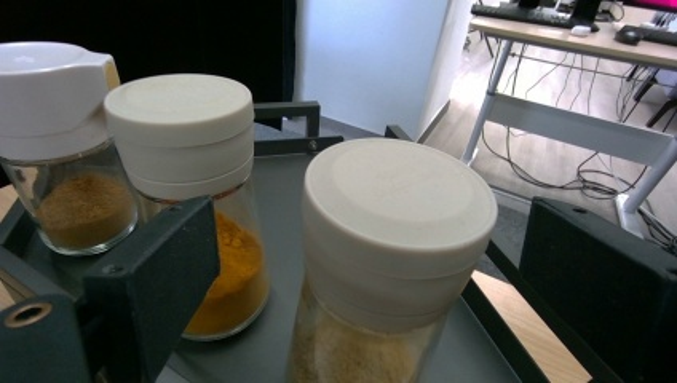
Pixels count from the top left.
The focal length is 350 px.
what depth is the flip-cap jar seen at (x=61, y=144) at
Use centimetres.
18.9

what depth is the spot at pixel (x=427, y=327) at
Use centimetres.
10.4

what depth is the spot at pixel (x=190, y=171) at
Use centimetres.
13.5

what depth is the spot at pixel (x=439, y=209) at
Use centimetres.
9.2

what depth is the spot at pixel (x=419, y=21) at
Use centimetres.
144.5

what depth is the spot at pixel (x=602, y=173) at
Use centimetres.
185.3

